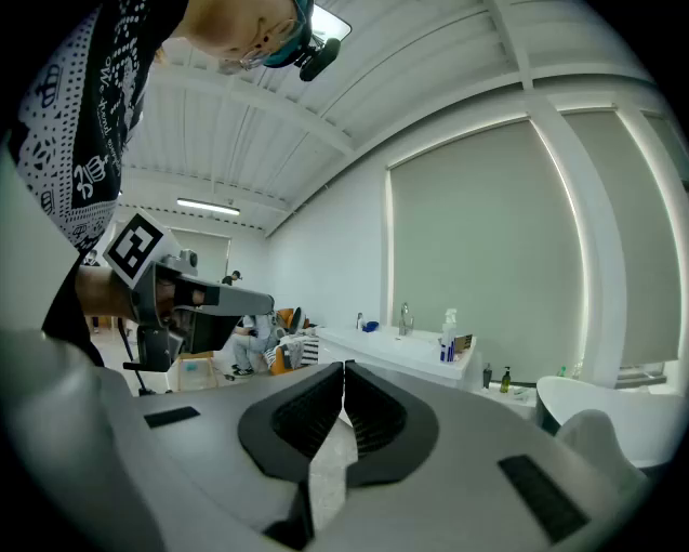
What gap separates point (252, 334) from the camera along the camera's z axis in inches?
71.98

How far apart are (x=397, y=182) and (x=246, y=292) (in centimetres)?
196.1

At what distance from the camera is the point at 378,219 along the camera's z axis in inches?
62.55

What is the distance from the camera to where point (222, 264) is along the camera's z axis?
393.8 centimetres

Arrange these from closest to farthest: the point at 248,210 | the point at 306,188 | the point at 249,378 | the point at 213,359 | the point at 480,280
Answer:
the point at 480,280
the point at 249,378
the point at 213,359
the point at 306,188
the point at 248,210

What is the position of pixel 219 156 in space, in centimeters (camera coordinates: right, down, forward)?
(-186.7, -180.3, 176.1)

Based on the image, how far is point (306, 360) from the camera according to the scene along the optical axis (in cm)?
150.3

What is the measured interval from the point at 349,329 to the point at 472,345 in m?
0.952

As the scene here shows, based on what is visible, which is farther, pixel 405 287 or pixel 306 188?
pixel 306 188

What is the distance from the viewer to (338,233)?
2073mm

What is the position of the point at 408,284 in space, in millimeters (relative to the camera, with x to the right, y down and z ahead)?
(591, 73, 1442)

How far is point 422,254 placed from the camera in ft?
4.494

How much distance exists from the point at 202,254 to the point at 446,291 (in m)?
5.292

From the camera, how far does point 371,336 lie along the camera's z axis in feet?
4.039

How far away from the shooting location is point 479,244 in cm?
101.3

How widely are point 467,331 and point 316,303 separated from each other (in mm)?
1807

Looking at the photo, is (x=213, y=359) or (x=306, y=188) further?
(x=306, y=188)

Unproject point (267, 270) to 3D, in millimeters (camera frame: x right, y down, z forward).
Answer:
(-2195, -180, 4391)

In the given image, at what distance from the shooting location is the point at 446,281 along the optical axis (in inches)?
46.71

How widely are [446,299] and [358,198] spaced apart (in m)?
1.461

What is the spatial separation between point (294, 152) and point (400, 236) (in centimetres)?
187.9

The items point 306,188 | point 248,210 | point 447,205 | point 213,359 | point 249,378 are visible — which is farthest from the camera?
point 248,210
